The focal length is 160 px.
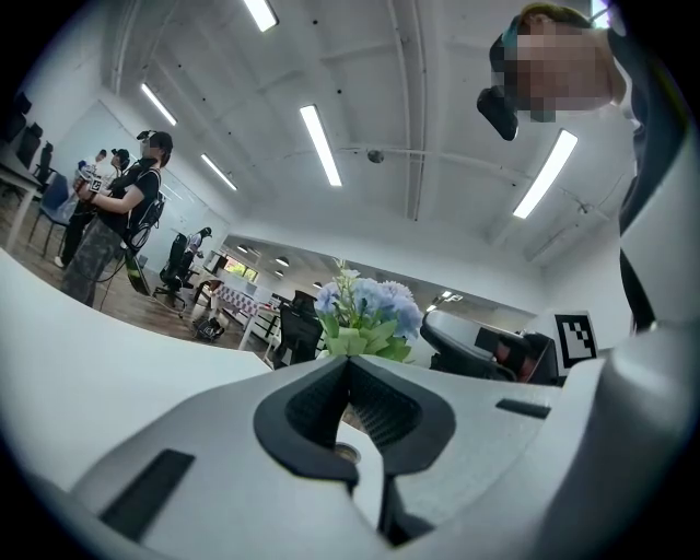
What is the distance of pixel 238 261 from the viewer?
5.243 metres

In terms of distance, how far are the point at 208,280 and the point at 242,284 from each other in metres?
1.402

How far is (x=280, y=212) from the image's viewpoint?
14.734 ft

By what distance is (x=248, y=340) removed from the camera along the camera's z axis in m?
2.698

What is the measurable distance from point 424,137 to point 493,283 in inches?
108.91

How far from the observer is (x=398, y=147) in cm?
217.8

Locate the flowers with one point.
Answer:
(368,313)

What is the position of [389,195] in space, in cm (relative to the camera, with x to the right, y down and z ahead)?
(85.8, -168.9, 318.3)

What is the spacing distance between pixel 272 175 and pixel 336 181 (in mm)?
2773

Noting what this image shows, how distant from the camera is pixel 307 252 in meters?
3.805

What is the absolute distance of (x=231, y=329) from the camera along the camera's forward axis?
9.341 ft

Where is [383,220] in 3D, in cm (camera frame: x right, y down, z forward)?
(77.3, -124.9, 353.1)

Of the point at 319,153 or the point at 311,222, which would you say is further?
the point at 311,222

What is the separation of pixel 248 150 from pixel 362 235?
3.668 metres

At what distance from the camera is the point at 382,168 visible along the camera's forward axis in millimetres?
2681

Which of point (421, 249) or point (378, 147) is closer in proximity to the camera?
point (378, 147)

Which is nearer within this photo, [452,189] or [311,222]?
[452,189]

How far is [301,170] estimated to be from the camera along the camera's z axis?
3.431 meters
